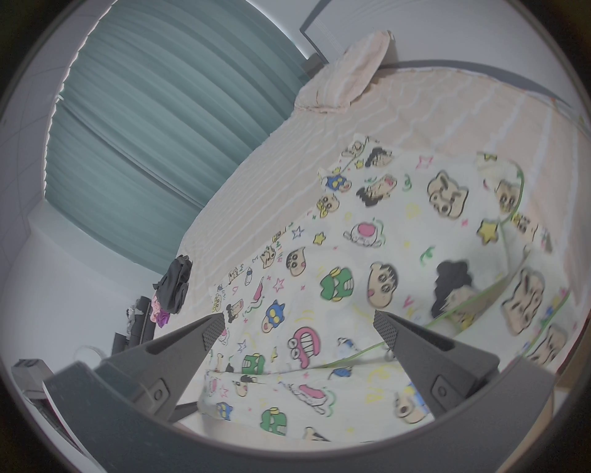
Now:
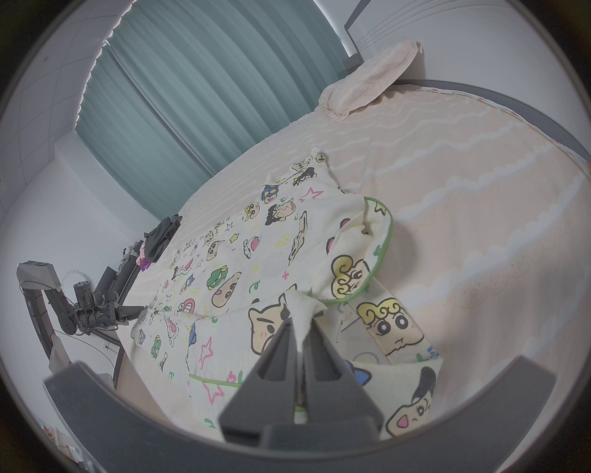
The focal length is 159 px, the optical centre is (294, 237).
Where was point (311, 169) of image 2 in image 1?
[378, 149]
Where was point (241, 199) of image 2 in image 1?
[283, 206]
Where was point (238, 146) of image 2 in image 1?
[219, 172]
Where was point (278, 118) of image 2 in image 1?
[253, 134]
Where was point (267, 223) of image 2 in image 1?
[369, 205]
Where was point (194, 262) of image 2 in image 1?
[267, 287]
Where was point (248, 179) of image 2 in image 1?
[273, 188]
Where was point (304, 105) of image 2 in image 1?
[276, 115]
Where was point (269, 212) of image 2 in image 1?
[361, 196]
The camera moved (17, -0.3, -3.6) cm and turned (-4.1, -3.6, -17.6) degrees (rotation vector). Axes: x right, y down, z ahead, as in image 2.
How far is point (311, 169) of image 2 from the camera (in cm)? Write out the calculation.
In image 1: (378, 149)
Lens distortion: too large to triangulate
Depth by eye ≈ 24.8 cm
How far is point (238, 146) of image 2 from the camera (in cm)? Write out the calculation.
In image 1: (219, 172)
Lens distortion: too large to triangulate
Depth by eye ≈ 140.5 cm
